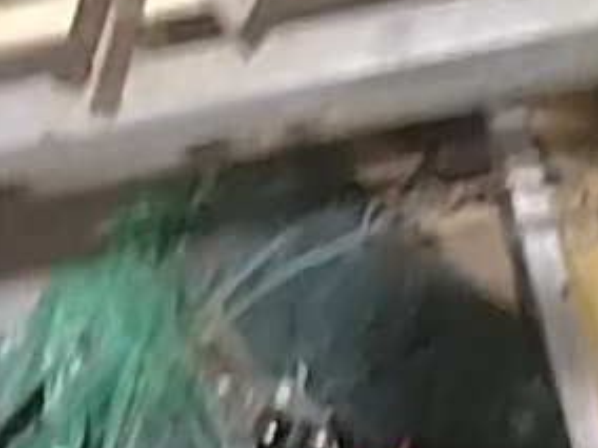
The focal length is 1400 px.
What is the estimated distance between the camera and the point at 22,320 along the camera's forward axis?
2.893 feet

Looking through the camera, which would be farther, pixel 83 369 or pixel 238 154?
pixel 83 369

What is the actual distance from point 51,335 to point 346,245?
18.0 cm

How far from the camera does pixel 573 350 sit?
26.68 inches

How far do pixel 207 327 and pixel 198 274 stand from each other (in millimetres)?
30

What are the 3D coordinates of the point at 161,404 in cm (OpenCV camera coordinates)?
(-7.5, 9.9, 78.9)

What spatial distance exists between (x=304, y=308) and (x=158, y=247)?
0.093m

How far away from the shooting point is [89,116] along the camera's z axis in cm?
39.9

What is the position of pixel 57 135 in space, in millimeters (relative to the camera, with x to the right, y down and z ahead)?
(-67, -25, 401)

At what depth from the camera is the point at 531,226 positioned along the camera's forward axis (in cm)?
70.2

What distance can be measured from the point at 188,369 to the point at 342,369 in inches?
3.54

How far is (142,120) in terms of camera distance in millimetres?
402

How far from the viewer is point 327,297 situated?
785mm

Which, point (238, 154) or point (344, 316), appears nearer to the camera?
point (238, 154)

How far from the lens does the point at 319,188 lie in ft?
2.682

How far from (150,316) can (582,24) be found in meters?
0.462

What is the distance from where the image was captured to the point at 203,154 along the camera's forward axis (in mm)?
683

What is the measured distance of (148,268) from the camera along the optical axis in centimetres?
81.3

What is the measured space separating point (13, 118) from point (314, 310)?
40.5cm

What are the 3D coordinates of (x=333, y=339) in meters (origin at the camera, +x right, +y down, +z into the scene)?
(0.019, 0.063, 0.776)
